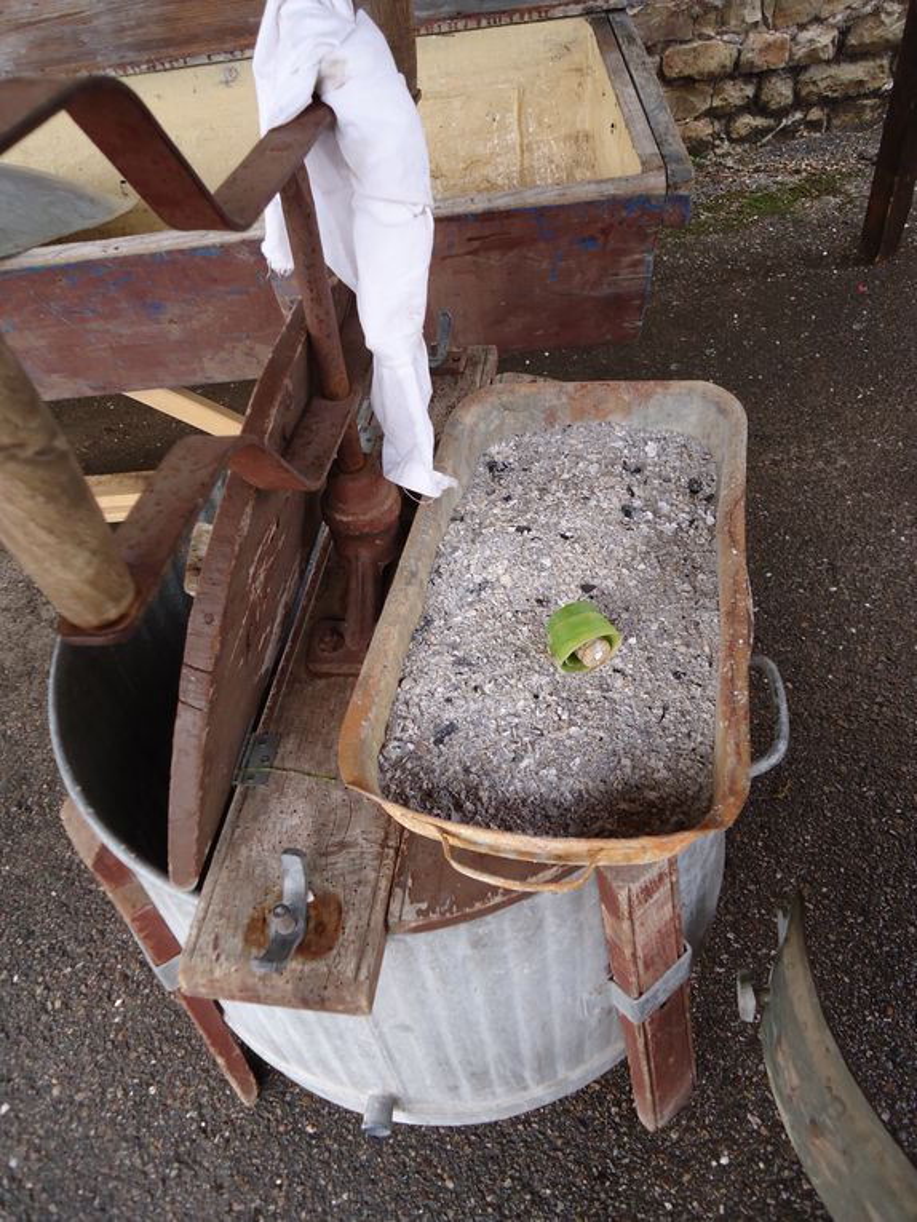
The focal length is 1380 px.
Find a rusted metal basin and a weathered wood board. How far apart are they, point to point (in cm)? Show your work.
Rusted metal basin: pixel (420, 555), depth ≈ 113.3 cm
Weathered wood board: pixel (317, 828), depth ≈ 103.4 cm
Gap across the image ≈ 22.1 cm
Depth gap = 113.3 - 103.4 = 9.9 cm
Distance = sqrt(gap across the image^2 + depth gap^2) = sqrt(22.1^2 + 9.9^2) = 24.2 cm
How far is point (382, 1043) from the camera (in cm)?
112.9
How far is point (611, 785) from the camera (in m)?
1.010
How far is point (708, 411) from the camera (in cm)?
120.8
